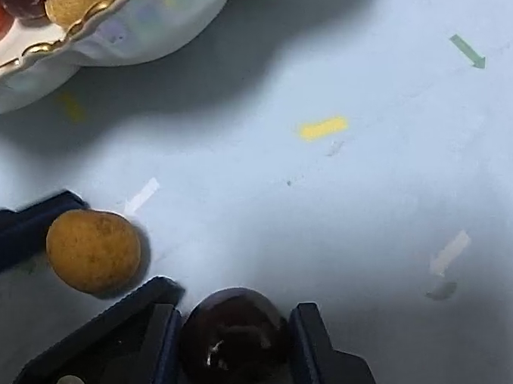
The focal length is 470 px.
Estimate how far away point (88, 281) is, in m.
0.126
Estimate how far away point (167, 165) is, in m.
0.150
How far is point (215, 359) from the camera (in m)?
0.109
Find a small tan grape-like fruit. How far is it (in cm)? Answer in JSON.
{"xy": [94, 250], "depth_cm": 12.5}
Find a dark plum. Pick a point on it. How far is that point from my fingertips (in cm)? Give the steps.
Where the fingertips would meet: at (237, 325), depth ≈ 12.9 cm
Dark plum: at (233, 342), depth ≈ 10.9 cm
Forward = object depth - fingertip depth = 10.9 - 12.9 = -2.0 cm
Right of the fingertips ≈ -0.1 cm
Down from the fingertips ≈ -0.1 cm
Total distance = sqrt(forward^2 + right^2 + down^2) = sqrt((-2.0)^2 + (-0.1)^2 + (-0.1)^2) = 2.0 cm
